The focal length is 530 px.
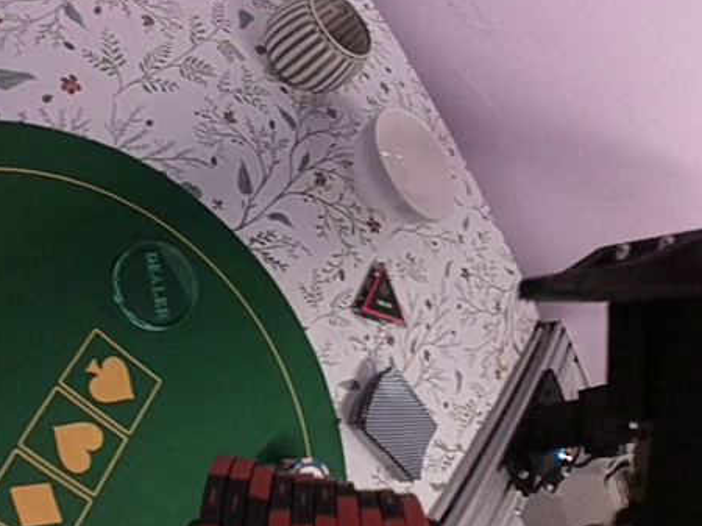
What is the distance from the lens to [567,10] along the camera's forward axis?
2.025 feet

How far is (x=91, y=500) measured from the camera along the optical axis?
0.265 m

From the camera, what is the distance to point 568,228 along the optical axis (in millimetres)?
743

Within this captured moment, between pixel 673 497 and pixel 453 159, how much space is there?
592mm

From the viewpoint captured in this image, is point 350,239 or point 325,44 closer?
point 325,44

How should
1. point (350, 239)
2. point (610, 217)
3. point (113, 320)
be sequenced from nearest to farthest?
point (113, 320) < point (350, 239) < point (610, 217)

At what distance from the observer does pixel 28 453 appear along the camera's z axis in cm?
24.7

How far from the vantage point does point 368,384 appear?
0.457 meters

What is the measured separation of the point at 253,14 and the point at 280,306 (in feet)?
1.007

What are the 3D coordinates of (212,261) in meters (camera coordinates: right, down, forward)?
(-0.101, -0.001, 0.380)

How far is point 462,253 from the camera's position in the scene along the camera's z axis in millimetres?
648

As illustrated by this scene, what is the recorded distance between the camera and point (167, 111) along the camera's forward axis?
1.287 ft

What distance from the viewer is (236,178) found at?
16.65 inches

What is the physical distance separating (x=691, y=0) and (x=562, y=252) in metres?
0.409

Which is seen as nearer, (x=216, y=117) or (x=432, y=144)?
(x=216, y=117)

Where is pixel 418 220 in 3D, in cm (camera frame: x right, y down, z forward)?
(6.4, -4.0, 49.8)

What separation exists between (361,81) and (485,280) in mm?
292

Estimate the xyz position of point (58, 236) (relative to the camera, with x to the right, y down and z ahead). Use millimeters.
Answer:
(-183, -18, 299)

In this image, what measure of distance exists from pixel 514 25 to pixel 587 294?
645 millimetres

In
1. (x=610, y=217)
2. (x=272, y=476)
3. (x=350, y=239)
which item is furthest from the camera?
(x=610, y=217)

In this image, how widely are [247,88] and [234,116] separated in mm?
39

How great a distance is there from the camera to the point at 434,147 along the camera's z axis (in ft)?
1.778

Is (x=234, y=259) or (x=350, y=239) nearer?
(x=234, y=259)
